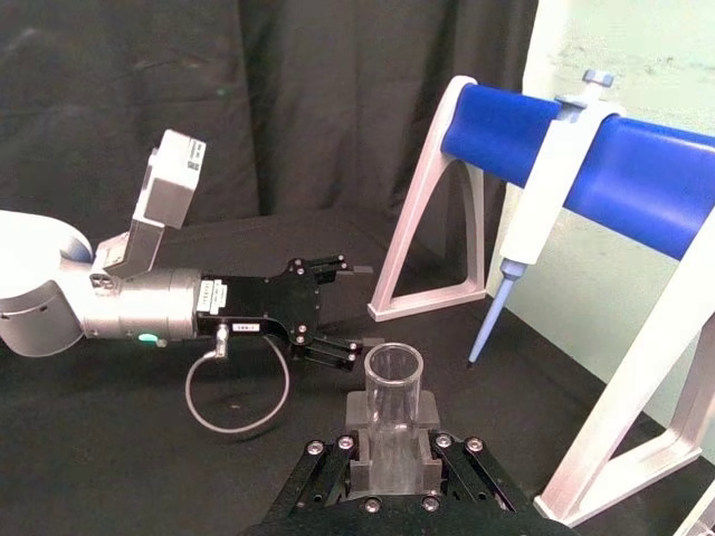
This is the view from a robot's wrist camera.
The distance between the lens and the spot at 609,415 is 28.1 cm.
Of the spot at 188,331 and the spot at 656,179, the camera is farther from the spot at 188,331.
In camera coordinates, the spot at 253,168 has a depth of 73.2 cm.
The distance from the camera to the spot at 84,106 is 59.7 cm.
